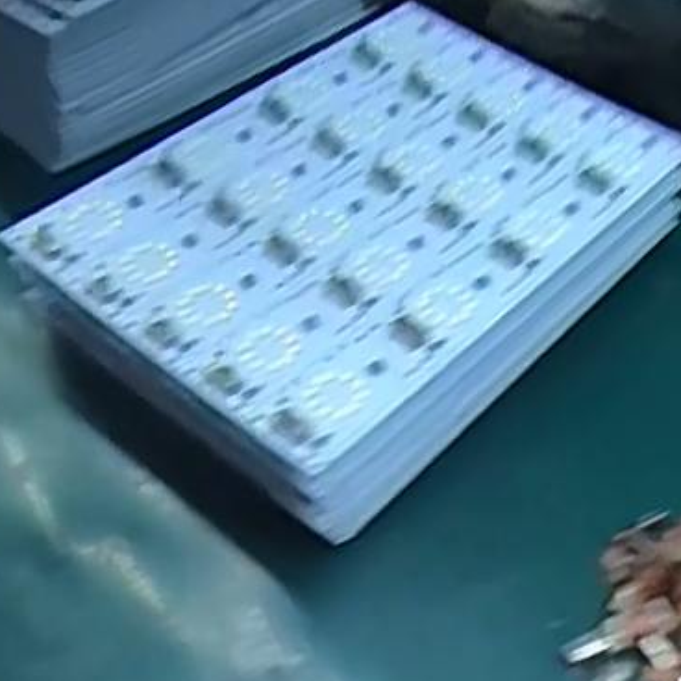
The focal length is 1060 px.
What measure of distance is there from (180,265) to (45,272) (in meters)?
0.052

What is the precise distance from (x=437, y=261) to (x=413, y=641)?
14.4 cm

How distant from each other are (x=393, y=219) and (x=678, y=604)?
0.182 m

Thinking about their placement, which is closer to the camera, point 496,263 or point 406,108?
point 496,263

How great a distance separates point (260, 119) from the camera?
0.464 m

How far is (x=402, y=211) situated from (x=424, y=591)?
0.493 ft

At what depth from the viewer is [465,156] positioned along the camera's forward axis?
453 mm

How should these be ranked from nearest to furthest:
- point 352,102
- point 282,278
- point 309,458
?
point 309,458, point 282,278, point 352,102

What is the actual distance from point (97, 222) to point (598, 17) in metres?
0.260

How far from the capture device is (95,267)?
15.77 inches

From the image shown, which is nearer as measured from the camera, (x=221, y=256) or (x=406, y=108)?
(x=221, y=256)

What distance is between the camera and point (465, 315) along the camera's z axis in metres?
0.389

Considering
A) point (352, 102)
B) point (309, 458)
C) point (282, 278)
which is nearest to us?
point (309, 458)

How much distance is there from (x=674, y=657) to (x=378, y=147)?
0.779ft

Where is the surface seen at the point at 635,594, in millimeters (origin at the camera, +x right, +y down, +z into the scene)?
(104, 89, 365)

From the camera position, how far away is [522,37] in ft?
1.794

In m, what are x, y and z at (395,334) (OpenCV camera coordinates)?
(0.020, -0.002, 0.384)

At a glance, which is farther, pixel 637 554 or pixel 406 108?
pixel 406 108

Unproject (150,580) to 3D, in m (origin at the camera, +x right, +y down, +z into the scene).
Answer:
(-0.069, 0.088, 0.388)

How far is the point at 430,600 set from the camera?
14.88 inches

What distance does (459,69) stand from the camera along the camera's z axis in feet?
1.622

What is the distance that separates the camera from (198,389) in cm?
36.7

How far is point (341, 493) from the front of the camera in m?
0.361
